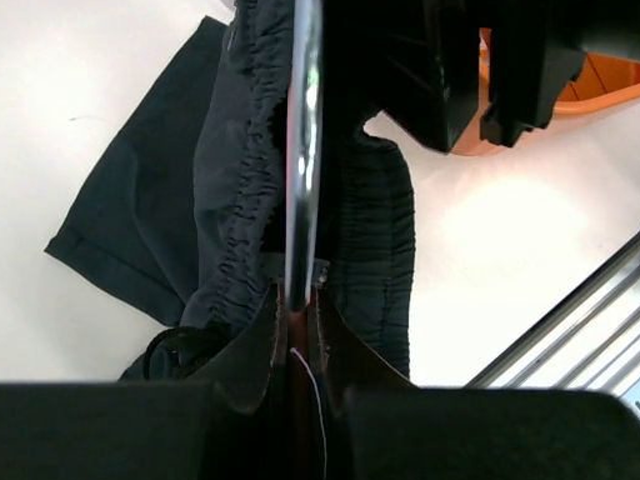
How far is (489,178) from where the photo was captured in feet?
1.609

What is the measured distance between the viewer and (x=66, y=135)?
17.86 inches

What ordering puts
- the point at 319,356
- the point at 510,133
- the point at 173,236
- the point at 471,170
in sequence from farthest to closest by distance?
the point at 471,170, the point at 173,236, the point at 510,133, the point at 319,356

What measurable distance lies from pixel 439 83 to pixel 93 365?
40.8 centimetres

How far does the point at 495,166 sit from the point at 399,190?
322mm

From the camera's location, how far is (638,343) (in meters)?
0.481

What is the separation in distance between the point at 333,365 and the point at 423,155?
430 mm

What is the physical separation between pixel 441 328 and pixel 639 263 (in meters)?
0.218

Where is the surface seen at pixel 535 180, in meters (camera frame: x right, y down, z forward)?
(0.218, -0.060, 0.495)

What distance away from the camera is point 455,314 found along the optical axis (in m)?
0.467

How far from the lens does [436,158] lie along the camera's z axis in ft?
1.601

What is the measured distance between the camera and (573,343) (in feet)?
1.556

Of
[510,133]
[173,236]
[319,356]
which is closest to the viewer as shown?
[319,356]

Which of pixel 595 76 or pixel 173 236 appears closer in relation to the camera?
pixel 173 236

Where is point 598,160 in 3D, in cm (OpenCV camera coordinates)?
(28.8, -8.2, 50.6)

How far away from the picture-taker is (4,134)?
1.471ft

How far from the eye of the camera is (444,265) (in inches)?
18.62

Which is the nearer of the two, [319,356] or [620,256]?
[319,356]

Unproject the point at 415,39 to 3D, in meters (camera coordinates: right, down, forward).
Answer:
(0.028, -0.058, 0.140)

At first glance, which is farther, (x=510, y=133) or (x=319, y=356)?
(x=510, y=133)

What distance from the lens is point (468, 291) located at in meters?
0.472

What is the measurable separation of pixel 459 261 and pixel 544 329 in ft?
0.344

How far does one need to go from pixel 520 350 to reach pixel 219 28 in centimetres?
43.2
